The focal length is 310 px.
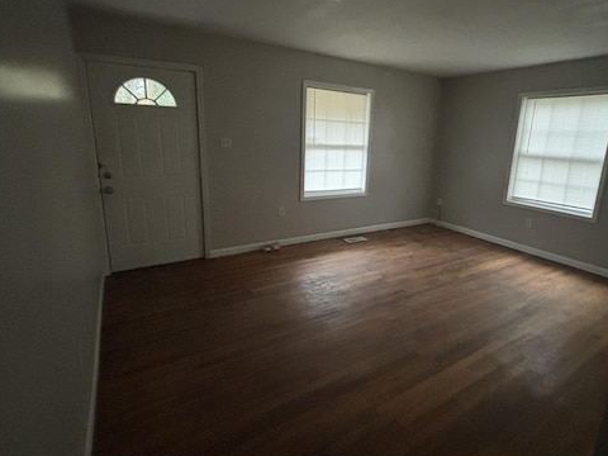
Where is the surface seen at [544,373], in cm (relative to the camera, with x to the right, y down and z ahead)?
(154, 92, 191)

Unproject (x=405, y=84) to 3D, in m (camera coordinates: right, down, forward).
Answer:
(1.57, -2.20, 4.49)

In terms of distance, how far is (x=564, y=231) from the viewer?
3.57m

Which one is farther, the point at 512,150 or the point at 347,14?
the point at 512,150

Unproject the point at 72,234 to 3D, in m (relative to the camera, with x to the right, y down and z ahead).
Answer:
(-1.07, 0.02, 1.61)

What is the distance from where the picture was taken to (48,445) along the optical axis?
914 millimetres

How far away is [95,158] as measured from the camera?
306cm

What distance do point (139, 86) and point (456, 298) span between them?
3.59 metres

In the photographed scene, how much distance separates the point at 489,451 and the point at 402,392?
1.57 ft

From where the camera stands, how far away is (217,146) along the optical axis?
3505mm

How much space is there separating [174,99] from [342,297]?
255cm

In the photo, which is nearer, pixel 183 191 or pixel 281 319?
pixel 281 319

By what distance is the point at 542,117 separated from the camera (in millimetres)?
3646

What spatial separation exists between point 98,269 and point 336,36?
3.02 meters

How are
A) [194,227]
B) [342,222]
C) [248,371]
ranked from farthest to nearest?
1. [342,222]
2. [194,227]
3. [248,371]

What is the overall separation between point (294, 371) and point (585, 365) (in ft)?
6.30

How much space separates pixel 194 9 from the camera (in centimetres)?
256

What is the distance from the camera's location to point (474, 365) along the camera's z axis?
6.49 feet

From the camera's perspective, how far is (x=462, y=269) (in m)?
3.47

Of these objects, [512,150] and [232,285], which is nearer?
[232,285]

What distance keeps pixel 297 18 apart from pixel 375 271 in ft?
8.40

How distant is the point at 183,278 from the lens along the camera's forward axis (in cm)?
329

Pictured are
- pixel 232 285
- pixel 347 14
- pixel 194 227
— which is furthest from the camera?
pixel 194 227
